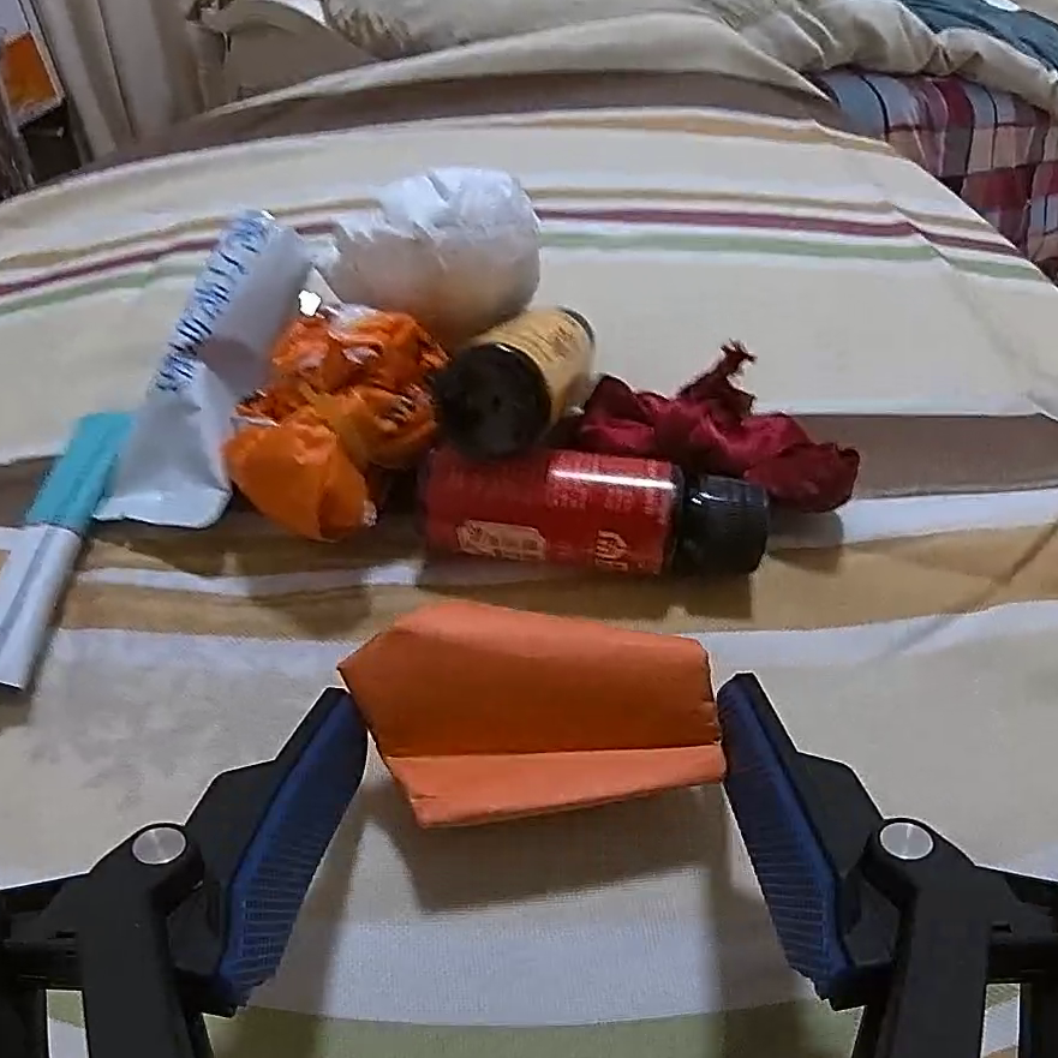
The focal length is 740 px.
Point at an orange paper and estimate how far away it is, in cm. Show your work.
Pixel: (497, 713)
Opposite edges: (370, 726), (710, 674)
Size in pixels = sqrt((710 - 370)^2 + (726 - 674)^2) = 344 px
Physical size ≈ 5.4 cm
Distance from the camera = focal length * physical size / size in pixels = 740 * 5.4 / 344 = 11.6 cm
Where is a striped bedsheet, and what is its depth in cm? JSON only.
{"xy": [543, 1044], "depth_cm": 9.6}
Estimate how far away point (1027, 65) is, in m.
0.590
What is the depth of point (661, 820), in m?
0.122
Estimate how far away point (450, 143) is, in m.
0.323
